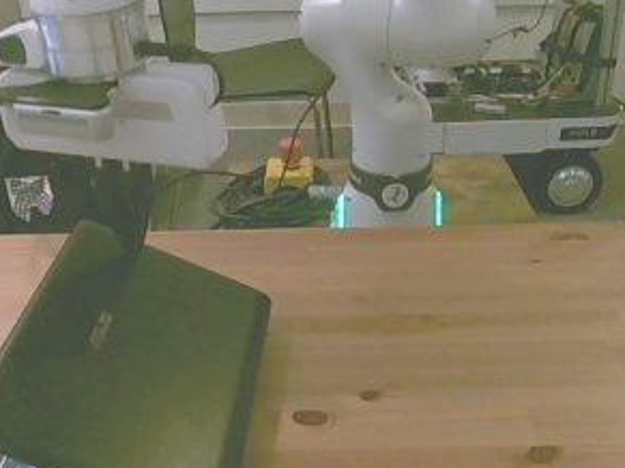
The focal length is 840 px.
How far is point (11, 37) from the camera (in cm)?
65.4
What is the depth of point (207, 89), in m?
0.645
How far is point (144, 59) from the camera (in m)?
0.653
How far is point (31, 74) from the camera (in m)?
0.672
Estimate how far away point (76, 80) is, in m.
0.656
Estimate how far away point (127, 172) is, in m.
0.712
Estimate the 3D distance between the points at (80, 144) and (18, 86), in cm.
6.9
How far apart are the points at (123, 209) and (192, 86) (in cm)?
14.6
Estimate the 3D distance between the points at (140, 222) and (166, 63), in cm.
16.1
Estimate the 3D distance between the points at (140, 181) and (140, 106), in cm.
8.4
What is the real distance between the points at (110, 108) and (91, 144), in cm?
4.1
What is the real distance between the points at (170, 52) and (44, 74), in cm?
10.8
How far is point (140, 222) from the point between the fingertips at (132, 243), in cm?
2.6
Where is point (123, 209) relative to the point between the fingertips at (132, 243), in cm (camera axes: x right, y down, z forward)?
-0.2, -2.8, -3.5
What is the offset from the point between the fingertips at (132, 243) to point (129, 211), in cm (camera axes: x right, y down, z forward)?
0.4, -2.6, -3.7
